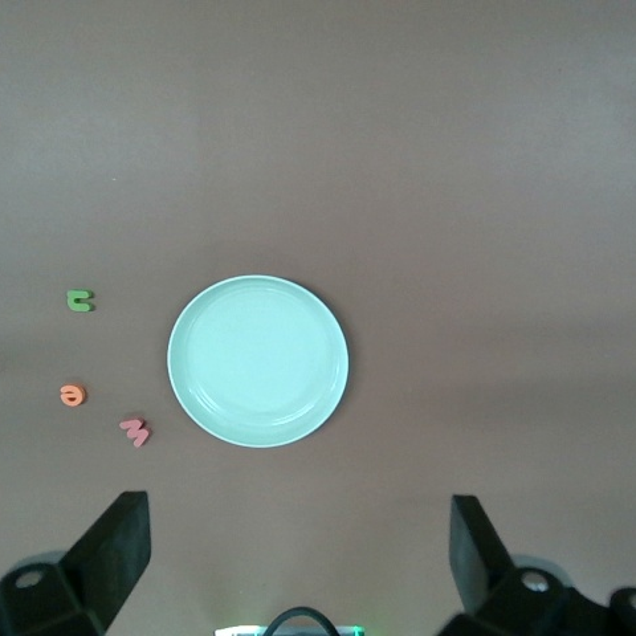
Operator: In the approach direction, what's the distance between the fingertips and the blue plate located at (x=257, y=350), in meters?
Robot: 0.421 meters
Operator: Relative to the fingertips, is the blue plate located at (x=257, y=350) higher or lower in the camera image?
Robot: higher
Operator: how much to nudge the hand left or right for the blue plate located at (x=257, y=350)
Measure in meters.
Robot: left: 0.077 meters
